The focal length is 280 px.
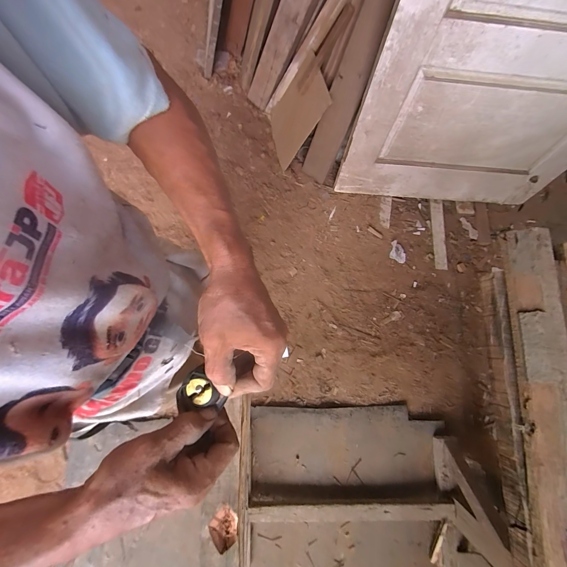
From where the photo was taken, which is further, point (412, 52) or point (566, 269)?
point (412, 52)

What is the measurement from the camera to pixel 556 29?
71.3cm

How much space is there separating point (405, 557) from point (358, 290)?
3.260 feet

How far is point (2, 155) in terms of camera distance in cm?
15.8

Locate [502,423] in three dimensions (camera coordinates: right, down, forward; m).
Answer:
(0.349, 0.223, 0.445)

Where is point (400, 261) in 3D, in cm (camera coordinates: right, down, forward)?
(54.1, -10.4, 129.6)

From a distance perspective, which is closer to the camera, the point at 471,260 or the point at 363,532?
the point at 363,532

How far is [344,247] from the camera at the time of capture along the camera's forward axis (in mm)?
1312

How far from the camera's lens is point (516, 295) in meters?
0.448

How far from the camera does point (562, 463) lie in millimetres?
377

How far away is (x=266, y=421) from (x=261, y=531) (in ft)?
1.247

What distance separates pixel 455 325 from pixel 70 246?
1.397m

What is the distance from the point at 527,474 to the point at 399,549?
36.18 inches

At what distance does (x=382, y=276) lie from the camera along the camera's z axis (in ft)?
4.202

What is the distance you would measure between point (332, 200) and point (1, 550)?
1.372 m

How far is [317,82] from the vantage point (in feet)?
3.590

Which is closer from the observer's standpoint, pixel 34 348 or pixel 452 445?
pixel 34 348

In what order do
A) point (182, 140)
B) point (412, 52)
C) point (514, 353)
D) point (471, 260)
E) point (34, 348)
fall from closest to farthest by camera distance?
point (34, 348) < point (182, 140) < point (514, 353) < point (412, 52) < point (471, 260)

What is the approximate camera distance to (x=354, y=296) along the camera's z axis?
4.150 feet

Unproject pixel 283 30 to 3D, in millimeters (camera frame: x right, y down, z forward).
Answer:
(-1, -1024, 1133)

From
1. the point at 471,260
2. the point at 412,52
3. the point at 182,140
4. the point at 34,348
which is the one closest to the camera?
the point at 34,348

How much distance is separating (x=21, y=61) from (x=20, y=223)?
0.325ft

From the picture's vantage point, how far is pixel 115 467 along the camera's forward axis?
0.218m
